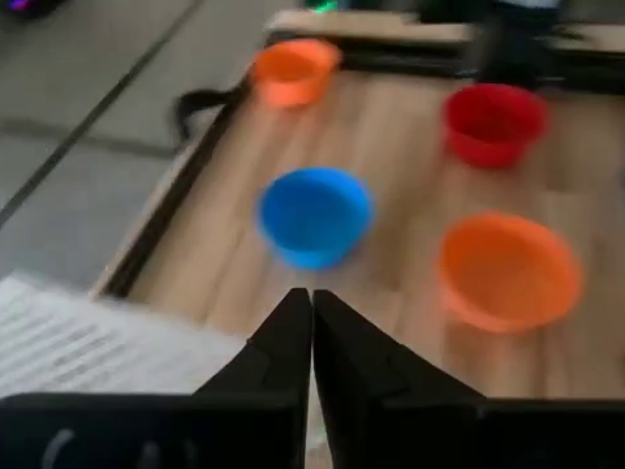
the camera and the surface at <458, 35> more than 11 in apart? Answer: yes
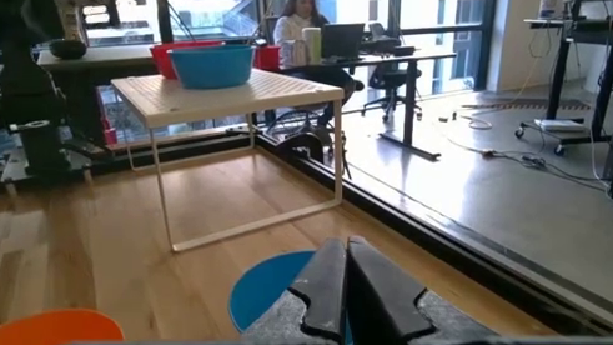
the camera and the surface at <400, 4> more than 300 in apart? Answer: no
